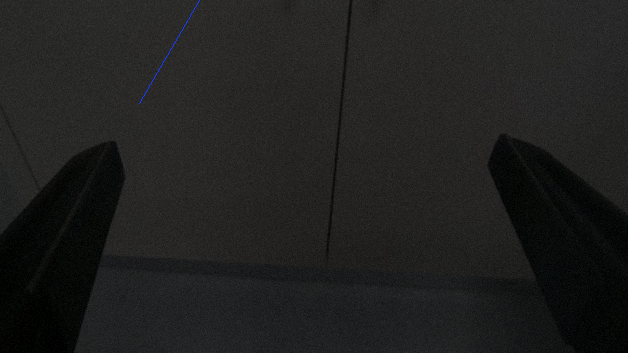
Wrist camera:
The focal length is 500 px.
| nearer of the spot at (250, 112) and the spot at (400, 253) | the spot at (250, 112) |
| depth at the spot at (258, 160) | 63.1 centimetres |
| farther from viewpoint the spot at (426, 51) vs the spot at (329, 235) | the spot at (329, 235) |
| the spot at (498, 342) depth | 84.8 centimetres |
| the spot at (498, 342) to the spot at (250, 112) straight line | 57.8 centimetres |
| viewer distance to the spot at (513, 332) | 86.3 centimetres |
